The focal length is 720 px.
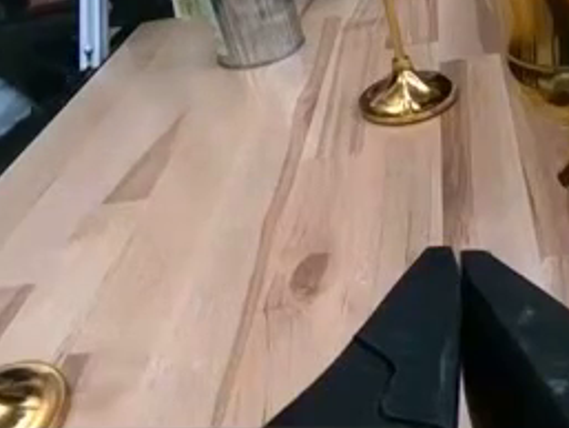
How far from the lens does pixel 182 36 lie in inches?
28.30

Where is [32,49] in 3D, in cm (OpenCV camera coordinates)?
(-26.9, -18.0, 81.8)

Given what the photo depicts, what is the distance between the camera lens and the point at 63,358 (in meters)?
0.365

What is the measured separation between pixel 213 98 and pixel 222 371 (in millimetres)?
295

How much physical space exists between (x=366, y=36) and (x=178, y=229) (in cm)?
26.3

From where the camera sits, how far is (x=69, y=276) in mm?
420

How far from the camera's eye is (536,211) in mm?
348

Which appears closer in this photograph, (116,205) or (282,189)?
(282,189)

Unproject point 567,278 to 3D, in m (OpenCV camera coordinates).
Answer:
(0.125, 0.029, 0.305)

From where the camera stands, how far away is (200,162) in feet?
1.608

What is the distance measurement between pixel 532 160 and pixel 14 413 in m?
0.276

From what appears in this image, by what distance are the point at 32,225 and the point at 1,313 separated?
0.279 ft

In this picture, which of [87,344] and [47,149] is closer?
[87,344]

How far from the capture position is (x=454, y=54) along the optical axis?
20.51 inches

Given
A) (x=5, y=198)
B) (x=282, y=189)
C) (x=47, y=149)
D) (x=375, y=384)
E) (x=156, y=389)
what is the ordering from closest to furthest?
1. (x=375, y=384)
2. (x=156, y=389)
3. (x=282, y=189)
4. (x=5, y=198)
5. (x=47, y=149)

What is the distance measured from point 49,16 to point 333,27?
38.1cm

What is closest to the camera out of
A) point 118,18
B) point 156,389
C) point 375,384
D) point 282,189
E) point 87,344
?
point 375,384

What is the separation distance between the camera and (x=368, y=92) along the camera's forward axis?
0.492 metres

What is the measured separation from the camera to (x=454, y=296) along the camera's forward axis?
3.40 inches

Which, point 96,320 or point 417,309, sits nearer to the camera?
point 417,309

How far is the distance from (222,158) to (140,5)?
0.377 meters

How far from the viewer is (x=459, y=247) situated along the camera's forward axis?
0.344 meters

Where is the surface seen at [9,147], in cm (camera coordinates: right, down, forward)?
(-21.0, -5.4, 59.8)
